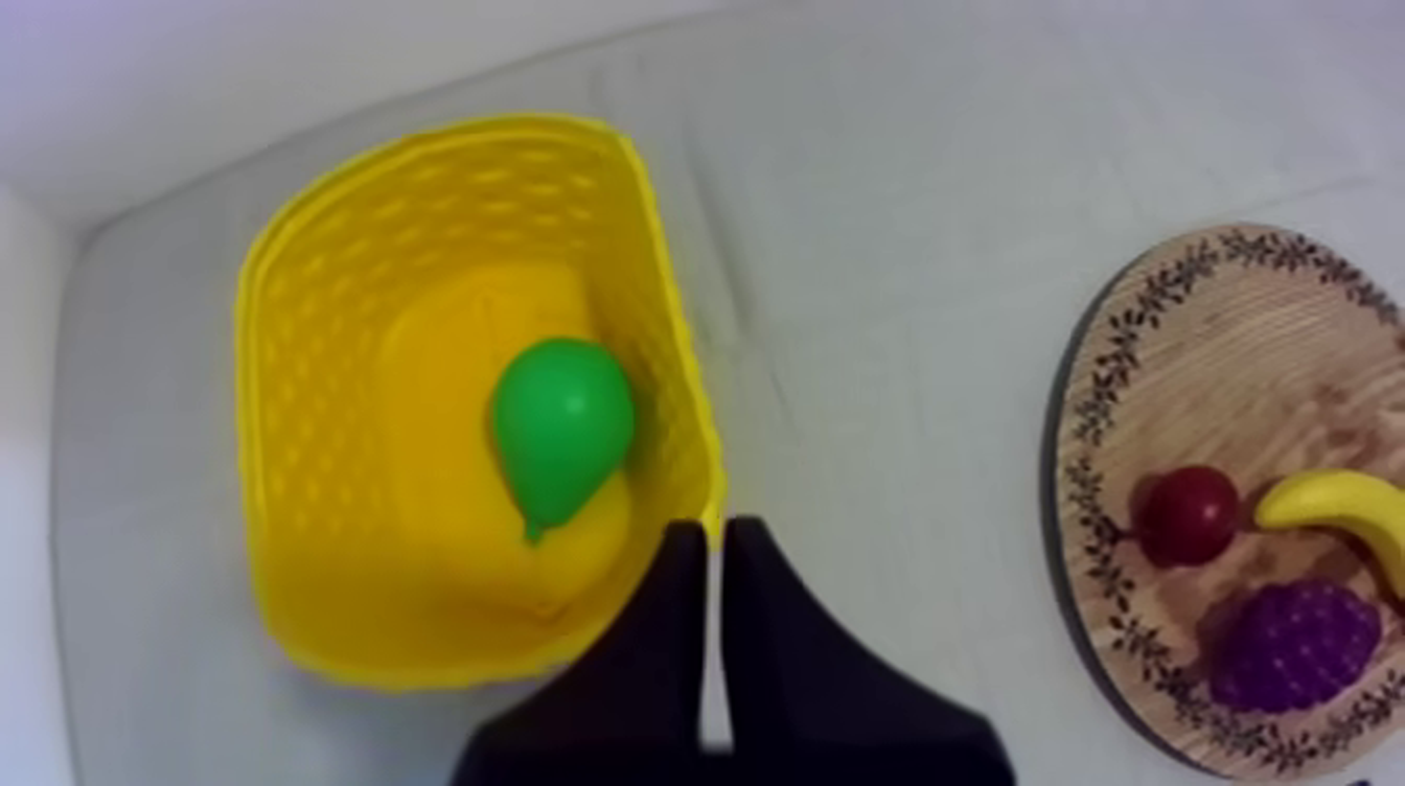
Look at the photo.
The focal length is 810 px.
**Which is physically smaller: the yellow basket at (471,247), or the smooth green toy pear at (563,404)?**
the smooth green toy pear

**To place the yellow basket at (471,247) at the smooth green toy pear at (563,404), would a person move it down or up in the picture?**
down

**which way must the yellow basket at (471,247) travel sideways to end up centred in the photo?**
right

